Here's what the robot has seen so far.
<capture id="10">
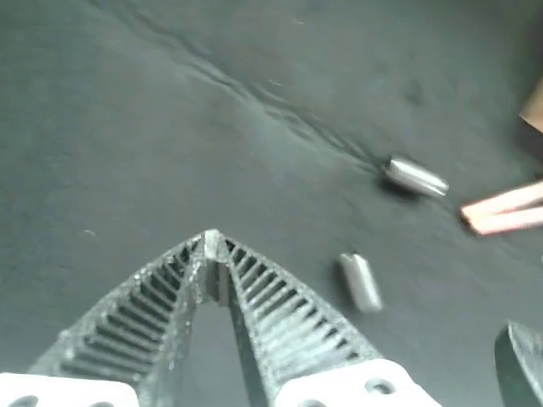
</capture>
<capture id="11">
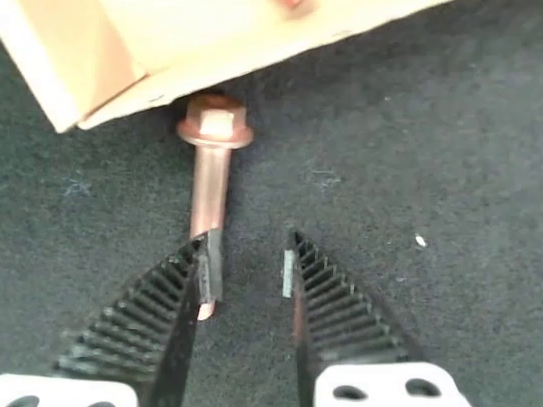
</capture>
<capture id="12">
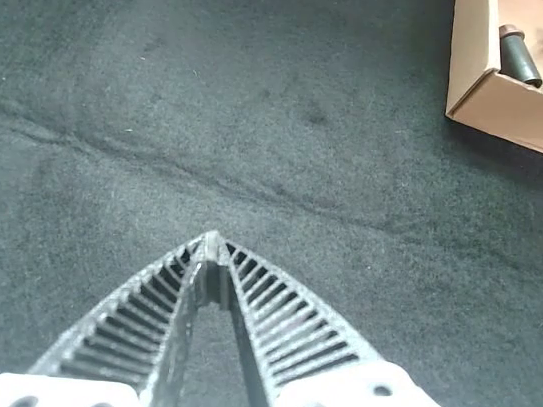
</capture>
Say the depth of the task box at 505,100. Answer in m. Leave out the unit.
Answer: 0.252
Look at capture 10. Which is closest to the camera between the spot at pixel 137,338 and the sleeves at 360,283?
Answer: spot at pixel 137,338
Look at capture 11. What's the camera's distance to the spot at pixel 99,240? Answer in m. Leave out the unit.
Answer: 0.139
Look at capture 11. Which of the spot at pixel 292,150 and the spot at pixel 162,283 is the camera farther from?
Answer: spot at pixel 292,150
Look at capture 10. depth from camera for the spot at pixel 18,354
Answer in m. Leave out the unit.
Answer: 0.258
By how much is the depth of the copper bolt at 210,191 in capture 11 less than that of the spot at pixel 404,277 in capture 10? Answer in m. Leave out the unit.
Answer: 0.161
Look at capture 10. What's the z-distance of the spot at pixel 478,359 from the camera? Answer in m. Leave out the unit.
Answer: 0.297
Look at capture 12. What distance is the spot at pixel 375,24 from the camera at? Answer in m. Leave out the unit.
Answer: 0.288
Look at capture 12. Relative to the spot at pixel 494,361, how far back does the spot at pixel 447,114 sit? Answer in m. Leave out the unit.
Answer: 0.064
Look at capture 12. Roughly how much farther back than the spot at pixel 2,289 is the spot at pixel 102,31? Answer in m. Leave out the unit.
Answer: 0.063
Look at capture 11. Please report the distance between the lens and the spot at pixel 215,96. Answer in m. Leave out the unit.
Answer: 0.123
